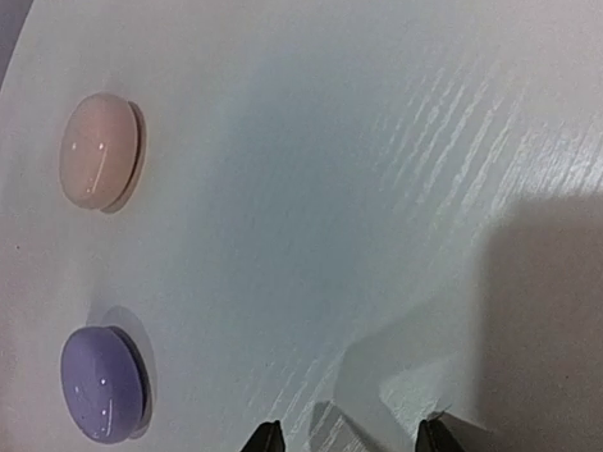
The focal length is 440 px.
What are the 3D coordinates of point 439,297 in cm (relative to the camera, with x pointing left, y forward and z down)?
(-3.2, 9.6, 1.7)

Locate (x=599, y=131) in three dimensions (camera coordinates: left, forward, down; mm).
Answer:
(-63, 76, -20)

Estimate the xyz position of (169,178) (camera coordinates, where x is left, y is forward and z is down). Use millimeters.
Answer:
(49, 156, -17)

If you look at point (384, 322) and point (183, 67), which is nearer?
point (384, 322)

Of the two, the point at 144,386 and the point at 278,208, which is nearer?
the point at 278,208

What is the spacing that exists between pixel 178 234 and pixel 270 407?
0.067m

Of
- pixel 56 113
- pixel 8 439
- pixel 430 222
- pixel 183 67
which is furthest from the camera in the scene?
pixel 8 439

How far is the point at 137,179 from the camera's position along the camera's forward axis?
0.169m

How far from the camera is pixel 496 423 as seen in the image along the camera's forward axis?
0.280 ft

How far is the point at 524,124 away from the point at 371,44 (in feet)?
0.156

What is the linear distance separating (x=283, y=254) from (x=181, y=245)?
4.6cm

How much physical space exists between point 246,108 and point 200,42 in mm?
42

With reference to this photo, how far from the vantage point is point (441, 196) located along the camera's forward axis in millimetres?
97

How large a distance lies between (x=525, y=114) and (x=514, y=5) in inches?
1.14

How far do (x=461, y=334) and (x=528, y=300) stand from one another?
0.017 m

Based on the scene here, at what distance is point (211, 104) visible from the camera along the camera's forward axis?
14.6cm

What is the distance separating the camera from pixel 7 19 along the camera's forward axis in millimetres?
357

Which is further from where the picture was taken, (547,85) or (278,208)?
(278,208)

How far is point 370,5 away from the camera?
11.2cm

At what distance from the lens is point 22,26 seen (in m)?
0.374

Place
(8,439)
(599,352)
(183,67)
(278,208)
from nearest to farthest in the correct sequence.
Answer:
1. (599,352)
2. (278,208)
3. (183,67)
4. (8,439)

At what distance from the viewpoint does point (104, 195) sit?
0.166 metres

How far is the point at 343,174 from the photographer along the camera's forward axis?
11.3cm
